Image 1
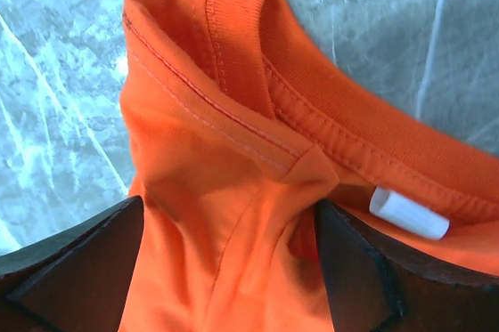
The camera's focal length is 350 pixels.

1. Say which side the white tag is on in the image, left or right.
Right
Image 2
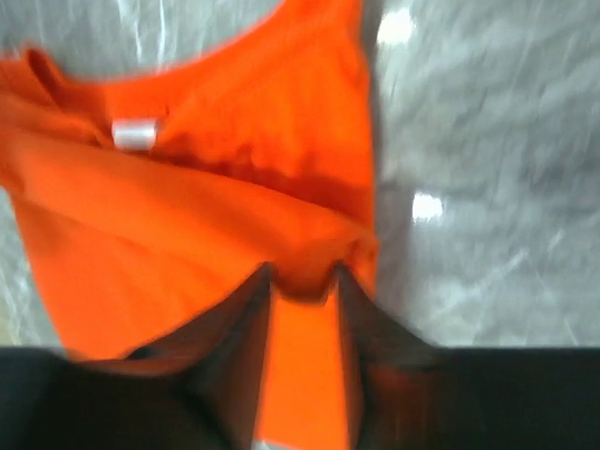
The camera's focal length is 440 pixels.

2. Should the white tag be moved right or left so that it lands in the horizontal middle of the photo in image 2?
Right
